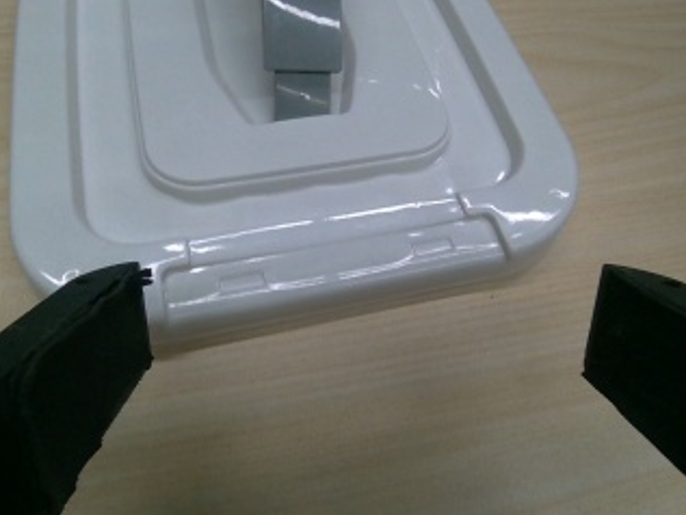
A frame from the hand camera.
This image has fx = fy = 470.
The z-distance from the camera to the spot at pixel (403, 146) is 5.9 in.
The distance between the lens and the white lid at (299, 161) is 5.6 in.
In the comparison between the spot at pixel (234, 109) and the spot at pixel (559, 98), the closer to the camera is the spot at pixel (234, 109).
Between the spot at pixel (46, 468) and the spot at pixel (516, 442), the one that comes first in depth is the spot at pixel (46, 468).
In this image, the depth of the spot at pixel (613, 185) is roughly 6.6 in.
Relative to the camera, the spot at pixel (176, 124) sits at a depth of 5.7 in.
